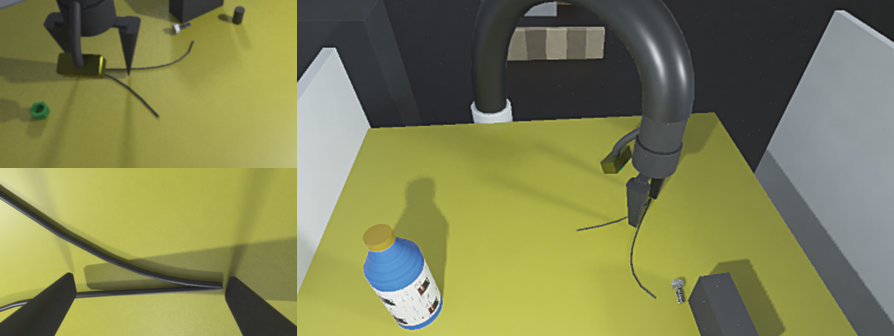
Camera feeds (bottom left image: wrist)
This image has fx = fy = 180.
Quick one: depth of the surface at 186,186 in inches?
3.0 inches

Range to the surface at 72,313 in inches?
4.6 inches

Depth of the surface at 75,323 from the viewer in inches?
4.8 inches

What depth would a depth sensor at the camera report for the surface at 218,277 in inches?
3.8 inches

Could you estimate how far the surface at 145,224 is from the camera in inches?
3.4 inches

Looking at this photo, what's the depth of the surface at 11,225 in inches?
3.6 inches

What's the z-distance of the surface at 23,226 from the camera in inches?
3.6 inches

